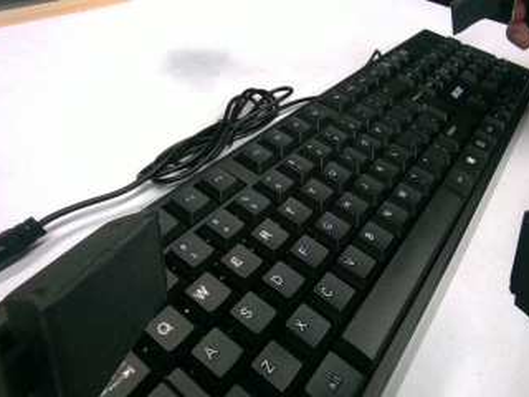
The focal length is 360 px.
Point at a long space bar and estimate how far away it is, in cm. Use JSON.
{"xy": [372, 326], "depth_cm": 14.3}
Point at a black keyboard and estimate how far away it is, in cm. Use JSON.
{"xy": [314, 227], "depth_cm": 17.1}
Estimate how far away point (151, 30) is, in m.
0.345
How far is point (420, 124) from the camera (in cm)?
24.9
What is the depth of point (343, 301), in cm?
14.7
